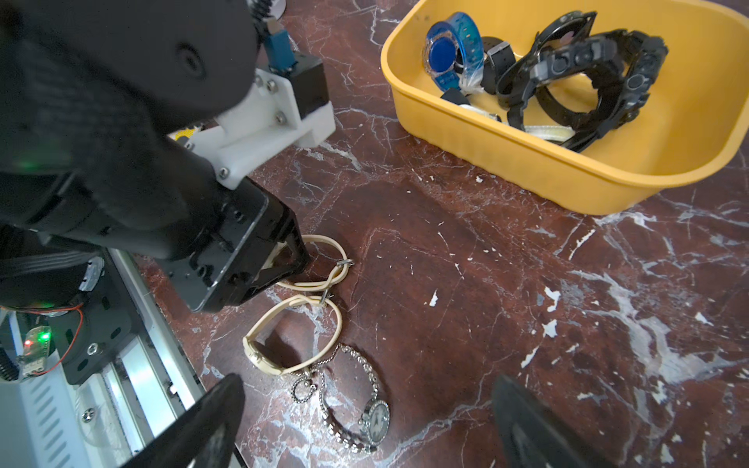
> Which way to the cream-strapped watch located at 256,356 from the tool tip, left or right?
From what I can see, left.
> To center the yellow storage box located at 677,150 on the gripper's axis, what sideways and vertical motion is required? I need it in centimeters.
The alignment correction needed for the yellow storage box located at 677,150 in the gripper's frame is 22.9cm to the right and 5.3cm up.
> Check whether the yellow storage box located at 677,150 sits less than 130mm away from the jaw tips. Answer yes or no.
No.
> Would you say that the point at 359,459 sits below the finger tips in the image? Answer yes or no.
Yes.
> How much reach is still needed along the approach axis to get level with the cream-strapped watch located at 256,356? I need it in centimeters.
The cream-strapped watch located at 256,356: 6.9cm.
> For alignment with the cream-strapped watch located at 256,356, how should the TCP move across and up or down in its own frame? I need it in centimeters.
The gripper should go 8.0cm to the left and 6.8cm down.
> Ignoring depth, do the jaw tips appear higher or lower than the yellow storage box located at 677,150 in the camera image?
In the camera image, the jaw tips appear lower than the yellow storage box located at 677,150.
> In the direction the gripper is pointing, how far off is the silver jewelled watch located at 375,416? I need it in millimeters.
Roughly 51mm.
